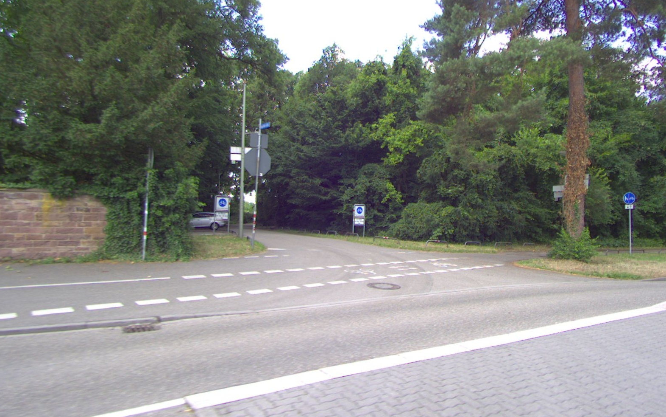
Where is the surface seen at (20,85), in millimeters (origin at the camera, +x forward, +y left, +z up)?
(9395, 7044, 2669)

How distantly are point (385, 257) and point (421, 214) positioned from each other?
37.1 feet

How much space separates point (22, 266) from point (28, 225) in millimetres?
1520

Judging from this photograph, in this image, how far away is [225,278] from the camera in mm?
9139

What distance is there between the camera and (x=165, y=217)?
11288mm

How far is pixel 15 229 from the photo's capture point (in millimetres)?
9906

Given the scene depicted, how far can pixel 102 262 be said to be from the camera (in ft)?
32.9

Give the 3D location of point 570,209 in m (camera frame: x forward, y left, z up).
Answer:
(16.45, -9.35, -0.04)

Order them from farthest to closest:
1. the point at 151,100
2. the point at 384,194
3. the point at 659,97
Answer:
the point at 384,194
the point at 659,97
the point at 151,100

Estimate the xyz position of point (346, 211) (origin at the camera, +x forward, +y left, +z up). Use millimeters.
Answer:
(27933, -928, -189)

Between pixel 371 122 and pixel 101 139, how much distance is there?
21413mm

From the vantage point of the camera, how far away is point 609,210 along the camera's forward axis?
1418 inches

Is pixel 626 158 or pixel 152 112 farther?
pixel 626 158

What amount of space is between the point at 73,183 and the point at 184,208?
279cm

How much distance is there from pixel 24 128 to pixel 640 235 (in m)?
42.8

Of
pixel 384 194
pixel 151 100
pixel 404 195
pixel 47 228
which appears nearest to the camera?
pixel 47 228

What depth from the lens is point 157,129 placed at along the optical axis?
35.5 ft

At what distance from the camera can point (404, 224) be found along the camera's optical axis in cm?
2543

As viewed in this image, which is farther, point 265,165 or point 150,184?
point 265,165

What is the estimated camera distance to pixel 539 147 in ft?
90.3

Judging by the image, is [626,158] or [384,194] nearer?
[384,194]

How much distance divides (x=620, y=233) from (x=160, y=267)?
119 feet

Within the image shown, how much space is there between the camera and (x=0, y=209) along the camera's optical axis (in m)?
9.74
